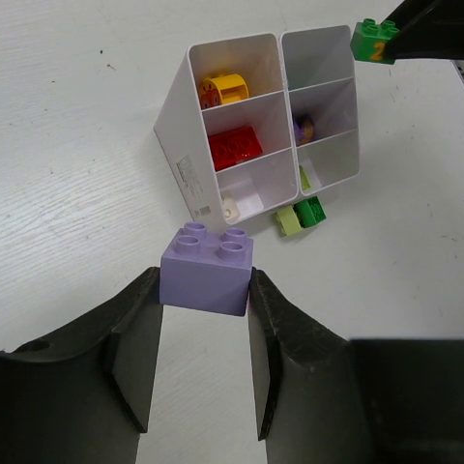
If the image is read out row by row starting from the top, is the purple lego at x=205, y=273 reached before the green lego at x=368, y=41?
Answer:
no
Suppose the green lego at x=368, y=41 and the purple lego at x=205, y=273 were aligned directly in front of the lens, one behind the other. Which would be hidden, the purple lego at x=205, y=273 or the green lego at x=368, y=41?
Answer:
the green lego
Which way would a fan aimed from the green lego at x=368, y=41 at the purple lego at x=205, y=273 push the air, left or right as seen by the camera?
Answer:
left
Which would a tape measure from the camera show a smaller reading for, the green lego at x=368, y=41 or the purple lego at x=205, y=273?
Answer:
the purple lego
Would a robot that believes the purple lego at x=205, y=273 is further left than the green lego at x=368, y=41 in this view be mistaken?
Answer:
no
